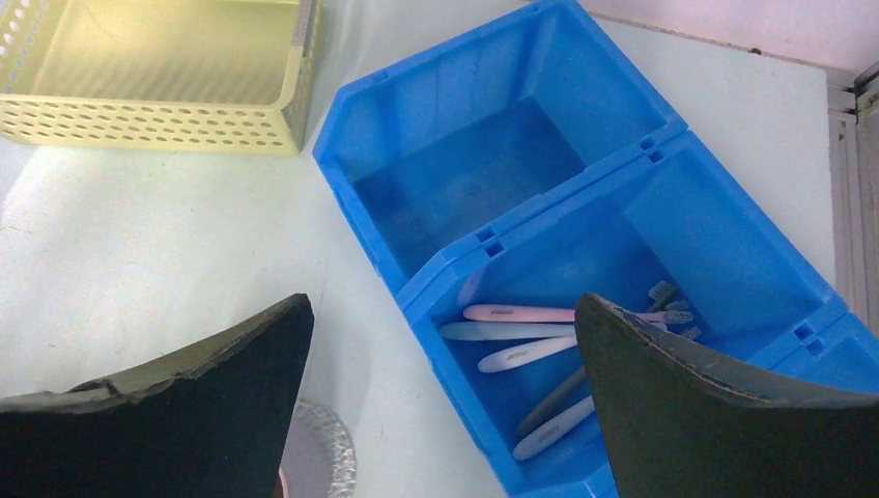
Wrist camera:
Which is the shorter reach from the fingertips, the yellow perforated basket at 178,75 or the blue bin at 517,111? Answer: blue bin
